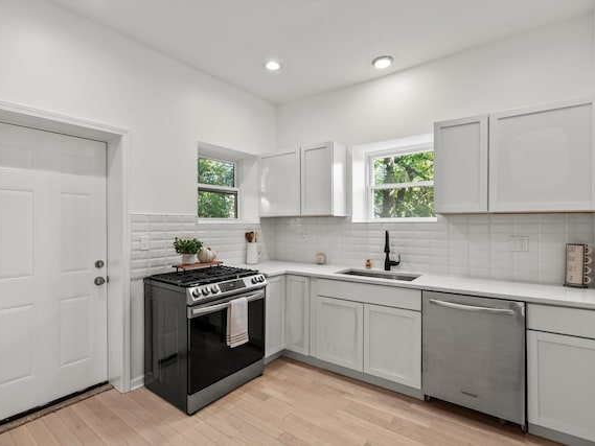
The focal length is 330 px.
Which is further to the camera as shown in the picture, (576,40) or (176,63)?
(176,63)

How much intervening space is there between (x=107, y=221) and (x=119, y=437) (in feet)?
5.20

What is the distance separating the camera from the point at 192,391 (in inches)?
91.0

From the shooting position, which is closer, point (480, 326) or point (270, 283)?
point (480, 326)

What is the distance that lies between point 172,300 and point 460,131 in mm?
2590

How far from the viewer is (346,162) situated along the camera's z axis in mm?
3579

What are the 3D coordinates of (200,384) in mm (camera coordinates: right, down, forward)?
(-705, 1174, 2361)

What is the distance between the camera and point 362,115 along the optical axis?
3473 mm

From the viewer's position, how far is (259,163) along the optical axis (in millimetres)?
3930

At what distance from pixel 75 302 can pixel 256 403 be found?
162 cm

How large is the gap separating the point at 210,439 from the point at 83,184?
82.8 inches

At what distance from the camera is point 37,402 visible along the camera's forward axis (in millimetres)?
2349

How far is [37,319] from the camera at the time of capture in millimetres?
2347

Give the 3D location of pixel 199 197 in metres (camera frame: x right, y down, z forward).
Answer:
(-1.06, -0.27, 3.50)

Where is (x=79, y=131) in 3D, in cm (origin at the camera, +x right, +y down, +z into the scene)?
(-164, -69, 245)

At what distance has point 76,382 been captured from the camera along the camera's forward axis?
2.55m

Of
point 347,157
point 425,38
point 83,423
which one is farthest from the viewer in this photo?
point 347,157

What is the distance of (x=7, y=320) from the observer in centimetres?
221

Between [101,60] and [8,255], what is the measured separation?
5.16 feet

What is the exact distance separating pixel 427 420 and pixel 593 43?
9.60ft

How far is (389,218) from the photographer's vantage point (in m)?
3.46

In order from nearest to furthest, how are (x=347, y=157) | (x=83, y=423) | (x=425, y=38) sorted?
(x=83, y=423) < (x=425, y=38) < (x=347, y=157)
